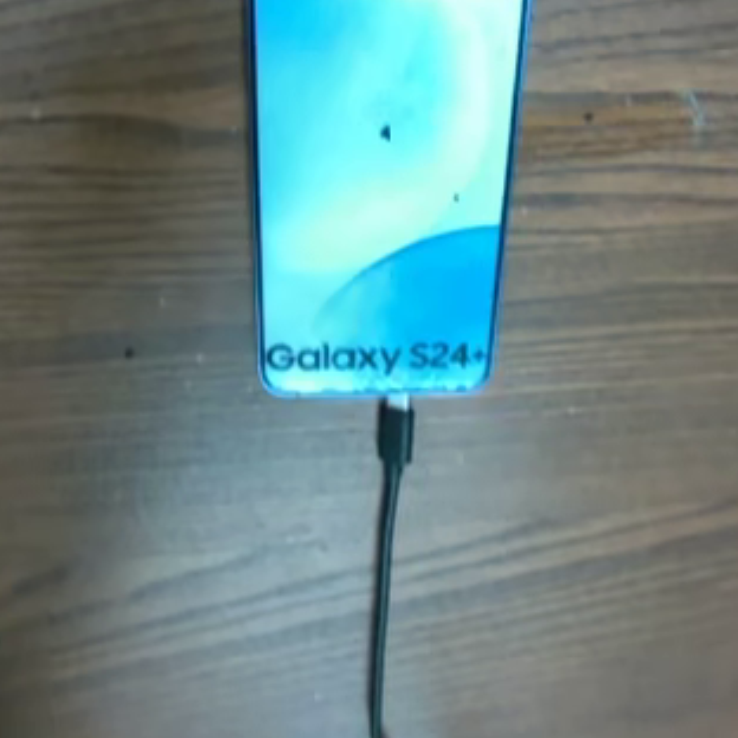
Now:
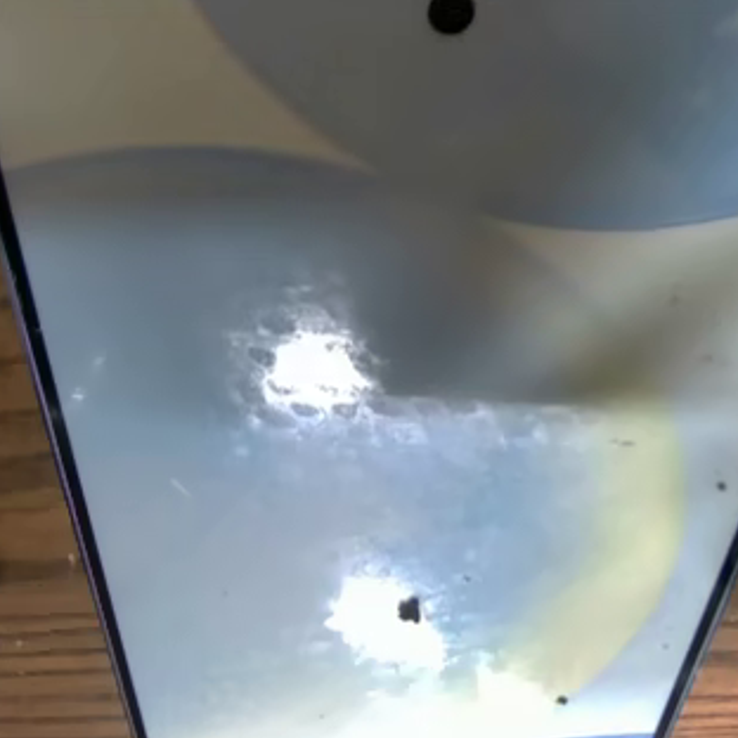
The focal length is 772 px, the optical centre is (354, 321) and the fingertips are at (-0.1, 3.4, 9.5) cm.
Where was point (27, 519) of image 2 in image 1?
[223, 102]
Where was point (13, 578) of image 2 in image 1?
[206, 143]
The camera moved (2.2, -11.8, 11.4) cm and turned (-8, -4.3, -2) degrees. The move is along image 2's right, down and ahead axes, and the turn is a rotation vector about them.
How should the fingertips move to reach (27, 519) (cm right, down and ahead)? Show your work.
Same point in image 1: (223, 102)
Lens distortion: small
Corrected for the turn = (223, 102) rotated by (8, 4.3, 2) degrees = (287, -21)
Shift in y = -21 - 519 = -540 px
Pixels from centre = -21 - 321 = -342 px
Depth = (focal length · move down - pixels from centre · move ahead) / shift = (772 · (-11.8) - (-342) · 11.4) / (-540) = (-9109.6 - (-3898.8)) / (-540) = -5210.8 / (-540) = 9.6 cm
Right of the camera = (x - centre x) · depth / focal length = (27 - 354) · 9.6 / 772 = -4.1 cm
Down from the camera = (y - centre y) · depth / focal length = (519 - 321) · 9.6 / 772 = 2.5 cm
Offset = (right, down, depth) - fingertips = (-4.1, 2.5, 9.6) - (-0.1, 3.4, 9.5) = (-4.0, -0.9, 0.1) cm
Between the fingers? maybe
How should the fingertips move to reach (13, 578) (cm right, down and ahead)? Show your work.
Same point in image 1: (206, 143)
Lens distortion: small
Corrected for the turn = (206, 143) rotated by (8, 4.3, 2) degrees = (269, 23)
Shift in y = 23 - 578 = -555 px
Pixels from centre = 23 - 321 = -298 px
Depth = (focal length · move down - pixels from centre · move ahead) / shift = (772 · (-11.8) - (-298) · 11.4) / (-555) = (-9109.6 - (-3397.2)) / (-555) = -5712.4 / (-555) = 10.3 cm
Right of the camera = (x - centre x) · depth / focal length = (13 - 354) · 10.3 / 772 = -4.5 cm
Down from the camera = (y - centre y) · depth / focal length = (578 - 321) · 10.3 / 772 = 3.4 cm
Offset = (right, down, depth) - fingertips = (-4.5, 3.4, 10.3) - (-0.1, 3.4, 9.5) = (-4.4, 0.0, 0.8) cm
Between the fingers? maybe
